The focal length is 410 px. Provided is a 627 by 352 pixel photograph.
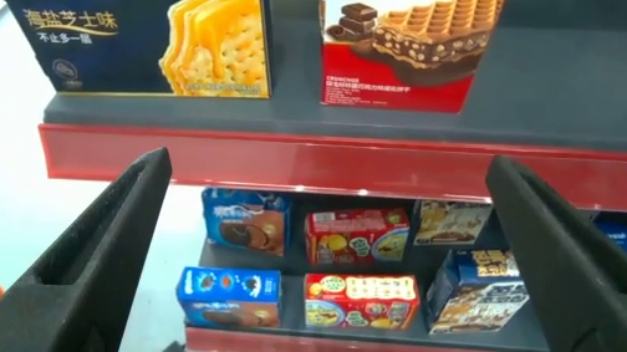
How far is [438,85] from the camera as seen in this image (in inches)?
10.58

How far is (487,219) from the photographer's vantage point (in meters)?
0.646

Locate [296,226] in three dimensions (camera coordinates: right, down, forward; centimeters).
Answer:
(-2.8, 8.6, 68.1)

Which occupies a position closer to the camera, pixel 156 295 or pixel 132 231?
pixel 132 231

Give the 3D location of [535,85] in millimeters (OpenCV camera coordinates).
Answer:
(166, -68, 312)

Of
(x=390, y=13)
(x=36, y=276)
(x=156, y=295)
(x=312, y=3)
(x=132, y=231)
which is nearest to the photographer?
(x=36, y=276)

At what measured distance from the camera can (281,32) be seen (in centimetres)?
35.0

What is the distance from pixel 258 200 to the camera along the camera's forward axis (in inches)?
24.28

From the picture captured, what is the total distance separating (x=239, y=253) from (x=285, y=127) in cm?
43.1

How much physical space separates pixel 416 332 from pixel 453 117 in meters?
0.395

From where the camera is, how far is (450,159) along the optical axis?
0.275 m

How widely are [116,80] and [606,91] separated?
0.357 metres

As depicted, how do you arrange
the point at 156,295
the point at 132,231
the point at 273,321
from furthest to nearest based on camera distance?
the point at 156,295
the point at 273,321
the point at 132,231

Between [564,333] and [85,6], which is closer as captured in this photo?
[564,333]

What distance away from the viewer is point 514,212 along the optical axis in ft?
0.373

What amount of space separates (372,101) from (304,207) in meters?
0.395

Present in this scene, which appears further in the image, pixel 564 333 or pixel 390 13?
pixel 390 13

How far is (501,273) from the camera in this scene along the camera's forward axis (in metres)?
0.486

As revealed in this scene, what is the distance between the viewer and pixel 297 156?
279 mm

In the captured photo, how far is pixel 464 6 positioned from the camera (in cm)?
22.8

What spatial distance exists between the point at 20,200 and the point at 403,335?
53.45 inches

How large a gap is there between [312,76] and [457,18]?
0.368ft

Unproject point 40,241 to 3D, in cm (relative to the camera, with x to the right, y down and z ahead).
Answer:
(-86.0, 20.7, 123.0)
